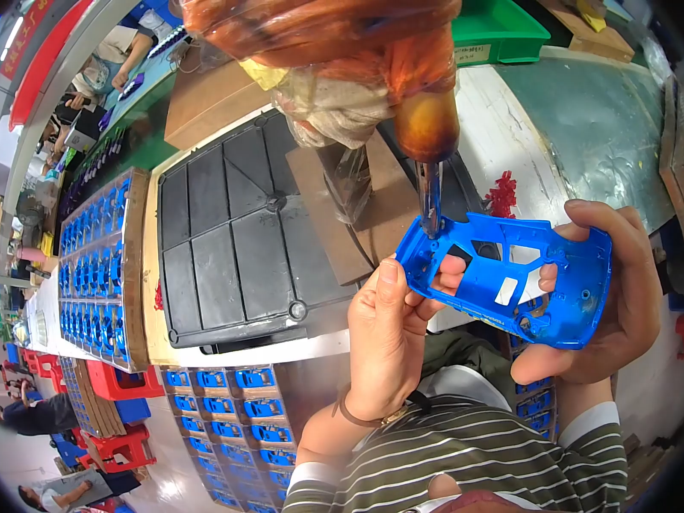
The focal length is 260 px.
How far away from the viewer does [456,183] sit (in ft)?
0.784

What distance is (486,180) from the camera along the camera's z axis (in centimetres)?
30.9

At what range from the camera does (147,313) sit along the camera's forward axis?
1.415 ft

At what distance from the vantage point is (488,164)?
0.310 metres

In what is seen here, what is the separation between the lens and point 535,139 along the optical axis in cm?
29.5

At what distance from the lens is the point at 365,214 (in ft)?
0.773

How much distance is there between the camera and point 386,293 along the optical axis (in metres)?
0.155

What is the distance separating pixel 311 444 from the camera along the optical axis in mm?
286
